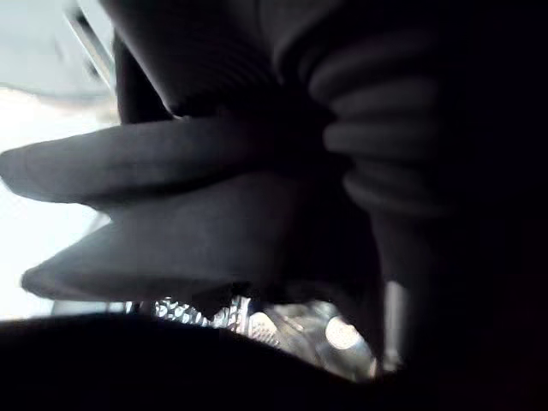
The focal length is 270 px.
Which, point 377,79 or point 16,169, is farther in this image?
point 16,169

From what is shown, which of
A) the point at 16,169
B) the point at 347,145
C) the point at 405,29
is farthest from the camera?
the point at 16,169

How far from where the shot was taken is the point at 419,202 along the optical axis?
7.2 cm

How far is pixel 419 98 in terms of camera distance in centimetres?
6.2

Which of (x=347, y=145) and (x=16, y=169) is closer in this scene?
(x=347, y=145)

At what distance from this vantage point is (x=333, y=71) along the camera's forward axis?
69 mm

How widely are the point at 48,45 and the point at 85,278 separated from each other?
0.15 meters

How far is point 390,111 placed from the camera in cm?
6.7

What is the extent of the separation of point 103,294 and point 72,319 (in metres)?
0.04

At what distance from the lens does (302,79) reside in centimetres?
7.7

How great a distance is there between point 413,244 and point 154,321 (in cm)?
7.6

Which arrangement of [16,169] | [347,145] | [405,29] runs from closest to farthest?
[405,29]
[347,145]
[16,169]

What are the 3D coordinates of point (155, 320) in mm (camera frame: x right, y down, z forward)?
(-35, 28, 76)

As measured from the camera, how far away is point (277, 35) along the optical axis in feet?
0.23

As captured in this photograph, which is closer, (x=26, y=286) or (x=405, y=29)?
(x=405, y=29)

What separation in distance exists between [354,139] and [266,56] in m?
0.04

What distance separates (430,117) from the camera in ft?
0.21

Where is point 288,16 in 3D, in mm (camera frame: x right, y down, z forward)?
(2, -50, 66)

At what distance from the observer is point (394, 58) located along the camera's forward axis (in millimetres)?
60

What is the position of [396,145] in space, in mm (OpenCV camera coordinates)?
(30, -19, 69)

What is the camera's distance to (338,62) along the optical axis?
2.62 inches

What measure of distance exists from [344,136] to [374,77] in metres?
0.02
